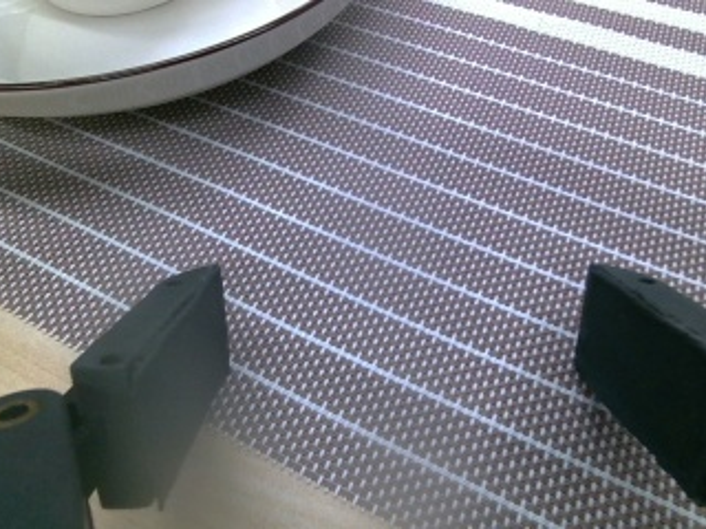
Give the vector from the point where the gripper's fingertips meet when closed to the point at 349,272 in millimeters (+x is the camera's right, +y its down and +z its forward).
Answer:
(-11, -4, 2)

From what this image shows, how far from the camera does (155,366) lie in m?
0.064

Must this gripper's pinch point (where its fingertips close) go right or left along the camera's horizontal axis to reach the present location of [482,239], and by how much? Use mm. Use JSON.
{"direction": "right", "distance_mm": 21}

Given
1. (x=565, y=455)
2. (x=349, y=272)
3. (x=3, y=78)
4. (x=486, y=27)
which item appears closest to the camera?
(x=565, y=455)

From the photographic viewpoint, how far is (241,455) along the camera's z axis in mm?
95

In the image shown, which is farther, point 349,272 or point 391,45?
point 391,45

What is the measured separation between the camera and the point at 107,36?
14.8 cm

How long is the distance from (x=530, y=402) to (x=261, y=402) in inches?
2.20

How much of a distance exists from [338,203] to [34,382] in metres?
0.079

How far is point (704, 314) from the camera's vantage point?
68 millimetres

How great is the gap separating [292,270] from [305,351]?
0.068 ft

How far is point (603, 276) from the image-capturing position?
81 millimetres

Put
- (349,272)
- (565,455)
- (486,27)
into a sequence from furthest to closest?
(486,27) > (349,272) > (565,455)

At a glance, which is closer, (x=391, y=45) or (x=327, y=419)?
(x=327, y=419)

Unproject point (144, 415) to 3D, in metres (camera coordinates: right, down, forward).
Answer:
(-0.027, 0.019, 0.061)

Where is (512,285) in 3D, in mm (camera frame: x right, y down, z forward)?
(38, 5, 112)

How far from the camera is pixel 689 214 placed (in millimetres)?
120

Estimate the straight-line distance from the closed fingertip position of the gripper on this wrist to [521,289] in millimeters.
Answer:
29

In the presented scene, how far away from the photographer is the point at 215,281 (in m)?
0.085

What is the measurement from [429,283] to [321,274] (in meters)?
0.026

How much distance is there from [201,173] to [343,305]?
5.5cm

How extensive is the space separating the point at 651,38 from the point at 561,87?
0.137 feet

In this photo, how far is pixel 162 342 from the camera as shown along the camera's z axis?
0.066 m

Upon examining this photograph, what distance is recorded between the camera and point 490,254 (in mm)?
116

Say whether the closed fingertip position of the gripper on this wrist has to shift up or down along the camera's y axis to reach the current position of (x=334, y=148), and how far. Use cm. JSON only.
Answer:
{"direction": "up", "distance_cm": 3.9}

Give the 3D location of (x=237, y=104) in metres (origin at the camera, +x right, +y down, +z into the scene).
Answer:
(-0.034, -0.048, 0.143)
